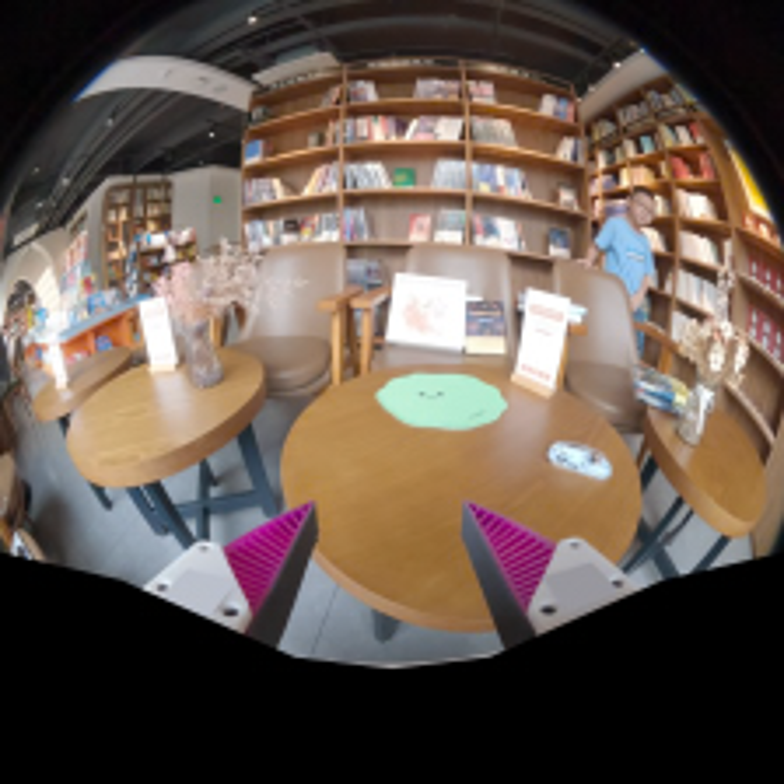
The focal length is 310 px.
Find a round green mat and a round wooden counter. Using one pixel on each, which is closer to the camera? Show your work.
Round green mat: at (442, 400), depth ~ 59.2 cm
Round wooden counter: at (421, 509), depth ~ 35.5 cm
Comparison: 35.5 < 59.2
Closer: round wooden counter
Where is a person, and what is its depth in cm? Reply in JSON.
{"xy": [628, 253], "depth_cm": 119.5}
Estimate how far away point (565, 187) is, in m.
1.540
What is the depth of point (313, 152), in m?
1.626
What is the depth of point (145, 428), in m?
0.447
